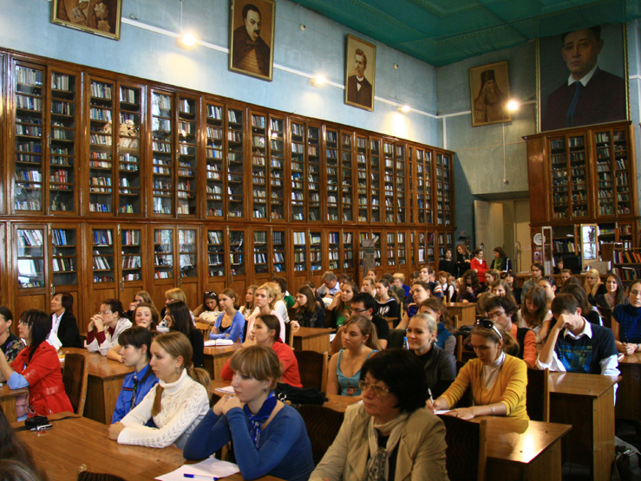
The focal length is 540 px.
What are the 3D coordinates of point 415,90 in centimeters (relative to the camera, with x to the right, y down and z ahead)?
(274, -436, 1560)

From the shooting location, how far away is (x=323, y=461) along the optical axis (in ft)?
6.97

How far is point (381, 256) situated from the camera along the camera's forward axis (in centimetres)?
1367

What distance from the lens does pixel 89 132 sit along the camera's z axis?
8127mm

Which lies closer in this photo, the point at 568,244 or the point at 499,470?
the point at 499,470

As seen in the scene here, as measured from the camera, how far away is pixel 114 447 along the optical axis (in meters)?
2.57

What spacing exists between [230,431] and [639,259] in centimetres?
1260

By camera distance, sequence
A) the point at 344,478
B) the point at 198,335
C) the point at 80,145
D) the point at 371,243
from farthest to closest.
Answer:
1. the point at 371,243
2. the point at 80,145
3. the point at 198,335
4. the point at 344,478

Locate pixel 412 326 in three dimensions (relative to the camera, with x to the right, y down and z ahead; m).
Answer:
(0.58, 0.54, 3.41)

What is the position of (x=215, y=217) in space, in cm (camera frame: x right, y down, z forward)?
(-191, -41, 982)

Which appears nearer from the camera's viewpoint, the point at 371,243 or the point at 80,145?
the point at 80,145

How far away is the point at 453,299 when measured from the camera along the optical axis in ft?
32.5

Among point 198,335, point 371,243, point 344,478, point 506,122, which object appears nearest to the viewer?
point 344,478

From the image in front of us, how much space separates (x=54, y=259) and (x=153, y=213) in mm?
1699

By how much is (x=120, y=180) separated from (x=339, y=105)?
6088mm

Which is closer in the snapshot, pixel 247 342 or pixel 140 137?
pixel 247 342

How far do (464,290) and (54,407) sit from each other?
22.2 feet

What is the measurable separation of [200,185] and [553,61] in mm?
10187

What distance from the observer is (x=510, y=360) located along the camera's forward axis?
308 centimetres

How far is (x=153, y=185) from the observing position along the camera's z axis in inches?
350

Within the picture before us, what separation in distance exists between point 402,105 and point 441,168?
235cm

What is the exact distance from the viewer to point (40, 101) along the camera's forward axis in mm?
7737

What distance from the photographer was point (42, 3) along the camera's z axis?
789 centimetres
